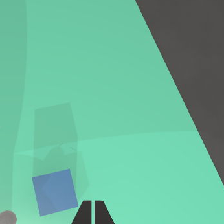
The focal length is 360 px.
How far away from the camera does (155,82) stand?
0.282 meters

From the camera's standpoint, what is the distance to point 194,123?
11.09 inches

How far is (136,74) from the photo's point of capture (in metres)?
0.280

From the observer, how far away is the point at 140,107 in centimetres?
27.5

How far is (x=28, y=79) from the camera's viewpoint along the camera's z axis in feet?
0.864

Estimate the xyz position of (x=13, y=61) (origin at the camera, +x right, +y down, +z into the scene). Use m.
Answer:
(-0.072, -0.037, 0.265)

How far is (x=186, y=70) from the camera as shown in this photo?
0.291 m

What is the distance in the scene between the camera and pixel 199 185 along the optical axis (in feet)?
0.882

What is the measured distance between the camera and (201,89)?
0.290 m

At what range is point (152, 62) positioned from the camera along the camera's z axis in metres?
0.285
